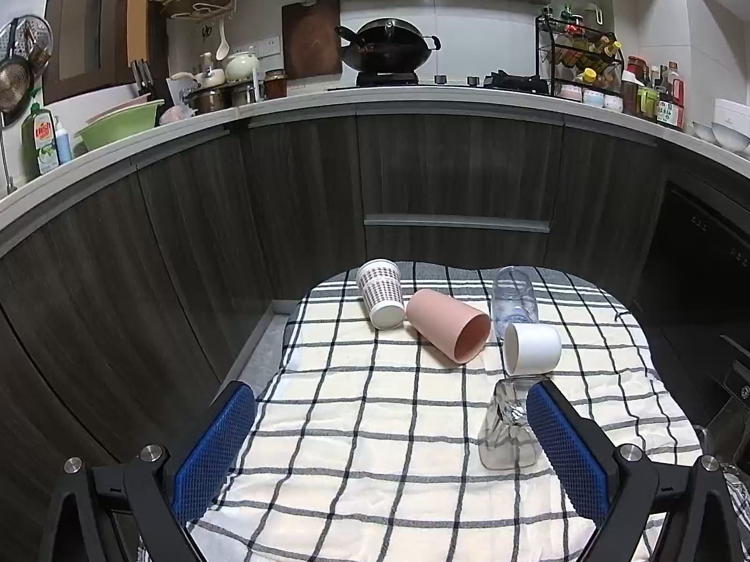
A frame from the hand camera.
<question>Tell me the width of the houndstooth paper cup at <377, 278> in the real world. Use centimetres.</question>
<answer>5.9</answer>
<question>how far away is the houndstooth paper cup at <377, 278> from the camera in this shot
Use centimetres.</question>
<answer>50.0</answer>
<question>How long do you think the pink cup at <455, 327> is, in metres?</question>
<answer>0.123</answer>
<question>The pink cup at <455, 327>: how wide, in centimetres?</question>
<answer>6.7</answer>
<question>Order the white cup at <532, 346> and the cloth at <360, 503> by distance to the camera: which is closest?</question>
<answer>cloth</answer>
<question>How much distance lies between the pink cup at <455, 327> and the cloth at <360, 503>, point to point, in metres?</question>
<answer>0.235</answer>
